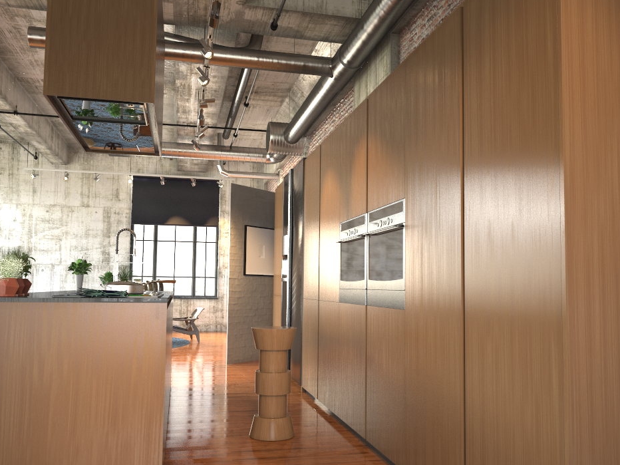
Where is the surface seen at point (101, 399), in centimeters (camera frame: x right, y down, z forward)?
(-125, 100, 354)

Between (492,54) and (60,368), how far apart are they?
302 centimetres

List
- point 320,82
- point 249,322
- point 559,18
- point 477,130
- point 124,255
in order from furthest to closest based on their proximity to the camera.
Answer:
point 124,255
point 249,322
point 320,82
point 477,130
point 559,18

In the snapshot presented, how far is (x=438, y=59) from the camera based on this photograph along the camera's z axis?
374 centimetres

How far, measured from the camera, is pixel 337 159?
20.0 ft

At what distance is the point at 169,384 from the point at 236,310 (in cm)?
421

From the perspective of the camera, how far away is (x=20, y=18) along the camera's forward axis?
8916 millimetres

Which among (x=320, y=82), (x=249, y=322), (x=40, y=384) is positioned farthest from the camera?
(x=249, y=322)

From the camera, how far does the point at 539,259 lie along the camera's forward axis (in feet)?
8.52

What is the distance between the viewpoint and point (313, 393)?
22.3ft

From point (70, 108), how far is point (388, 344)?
281 cm

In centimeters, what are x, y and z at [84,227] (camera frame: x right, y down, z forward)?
(-635, -13, 1669)

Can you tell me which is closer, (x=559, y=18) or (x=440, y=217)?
(x=559, y=18)

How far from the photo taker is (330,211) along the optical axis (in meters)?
6.32

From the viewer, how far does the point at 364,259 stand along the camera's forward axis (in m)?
5.08

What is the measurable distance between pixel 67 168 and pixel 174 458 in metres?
13.9

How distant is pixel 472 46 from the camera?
10.8ft

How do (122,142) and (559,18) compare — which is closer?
(559,18)

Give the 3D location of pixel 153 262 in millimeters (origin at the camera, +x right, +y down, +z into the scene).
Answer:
(-4526, 868, 17109)

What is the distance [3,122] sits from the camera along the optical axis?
576 inches

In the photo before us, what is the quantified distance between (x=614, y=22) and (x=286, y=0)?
17.1ft

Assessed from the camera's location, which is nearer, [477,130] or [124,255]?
[477,130]

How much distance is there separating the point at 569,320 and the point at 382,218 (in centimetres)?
236
